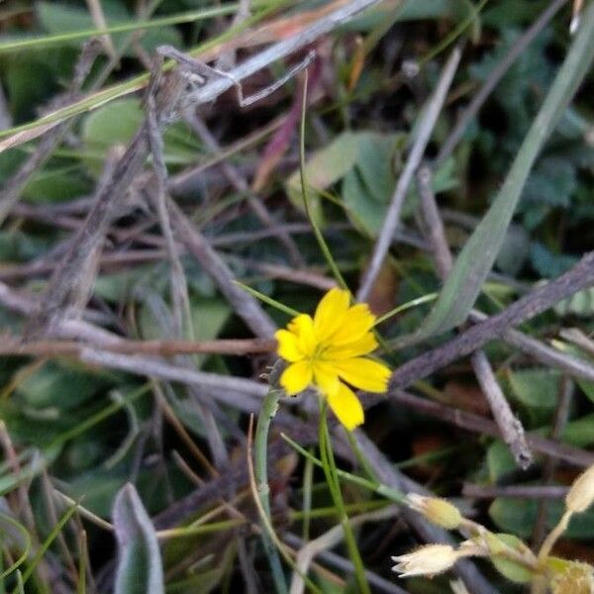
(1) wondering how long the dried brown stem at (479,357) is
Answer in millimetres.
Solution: about 38 millimetres
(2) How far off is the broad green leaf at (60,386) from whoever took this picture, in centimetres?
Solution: about 17.0 centimetres
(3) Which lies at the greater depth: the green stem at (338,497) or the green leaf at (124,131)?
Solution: the green leaf
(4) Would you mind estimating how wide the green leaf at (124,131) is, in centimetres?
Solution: about 1.1 centimetres
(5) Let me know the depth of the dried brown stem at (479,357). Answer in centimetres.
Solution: about 16.1 centimetres
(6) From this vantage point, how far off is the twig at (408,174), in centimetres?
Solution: about 17.4 centimetres
